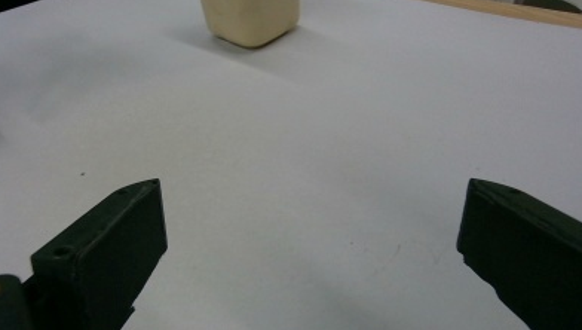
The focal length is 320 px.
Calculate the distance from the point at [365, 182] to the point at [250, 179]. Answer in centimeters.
7.3 centimeters
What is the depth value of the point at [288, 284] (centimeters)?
15.7 centimeters
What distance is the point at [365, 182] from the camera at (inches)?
7.9 inches
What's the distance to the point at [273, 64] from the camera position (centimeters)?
30.5 centimeters
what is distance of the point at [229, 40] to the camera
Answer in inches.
13.2 inches
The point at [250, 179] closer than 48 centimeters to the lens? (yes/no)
yes
